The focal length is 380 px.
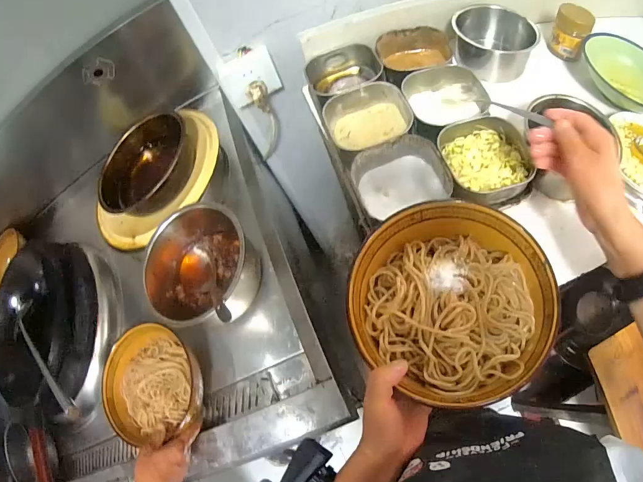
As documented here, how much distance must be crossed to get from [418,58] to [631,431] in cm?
67.3

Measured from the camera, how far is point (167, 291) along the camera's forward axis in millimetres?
644

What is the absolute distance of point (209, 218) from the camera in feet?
2.145

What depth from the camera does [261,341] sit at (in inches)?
23.96

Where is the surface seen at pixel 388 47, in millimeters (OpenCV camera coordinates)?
(91, -310, 544)

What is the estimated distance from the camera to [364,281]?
1.206ft

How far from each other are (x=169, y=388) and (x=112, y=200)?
0.412 metres

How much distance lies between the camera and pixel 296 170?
92.9cm

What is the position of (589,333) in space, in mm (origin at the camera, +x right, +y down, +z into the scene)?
(743, 239, 853)

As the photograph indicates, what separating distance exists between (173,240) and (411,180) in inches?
16.29

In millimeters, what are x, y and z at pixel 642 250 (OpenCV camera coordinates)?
(251, -3, 225)

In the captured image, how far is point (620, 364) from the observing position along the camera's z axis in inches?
16.79

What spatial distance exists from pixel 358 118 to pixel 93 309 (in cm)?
61.0

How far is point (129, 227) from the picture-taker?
0.713m

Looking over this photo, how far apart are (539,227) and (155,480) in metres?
0.607

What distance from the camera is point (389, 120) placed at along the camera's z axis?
1.681 ft

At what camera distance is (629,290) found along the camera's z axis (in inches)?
9.66
